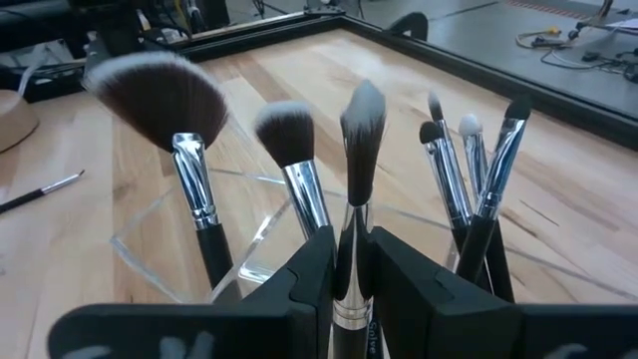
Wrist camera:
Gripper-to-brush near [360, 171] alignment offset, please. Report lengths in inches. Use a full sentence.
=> Before approaching the brush near [360, 171], the arm must first move 0.0 in right and 1.1 in up.
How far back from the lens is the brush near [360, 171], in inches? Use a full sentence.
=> In camera coordinates, the brush near [360, 171] has a depth of 3.4 in.
